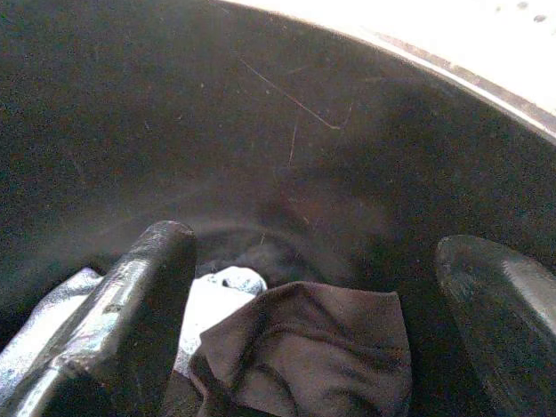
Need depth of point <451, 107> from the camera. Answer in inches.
About 4.5in.
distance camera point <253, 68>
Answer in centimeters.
It's 14.1cm away.
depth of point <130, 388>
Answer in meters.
Approximately 0.062m.
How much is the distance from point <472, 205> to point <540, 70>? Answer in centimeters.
~4.5cm
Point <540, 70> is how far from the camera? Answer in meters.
0.107m.
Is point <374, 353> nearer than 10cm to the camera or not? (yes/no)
No
